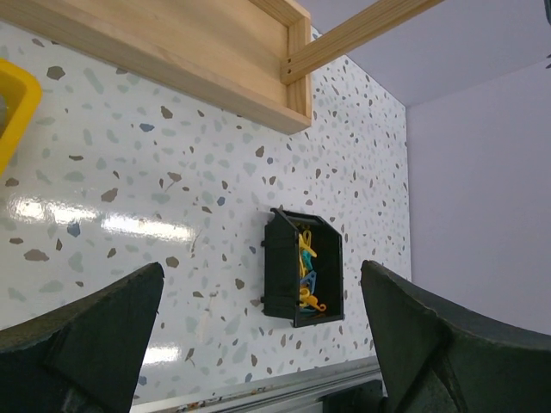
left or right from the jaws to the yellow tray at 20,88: left
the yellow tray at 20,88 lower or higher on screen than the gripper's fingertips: higher
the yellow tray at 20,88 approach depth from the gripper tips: 20.0cm
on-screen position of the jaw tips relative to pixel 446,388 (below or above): above
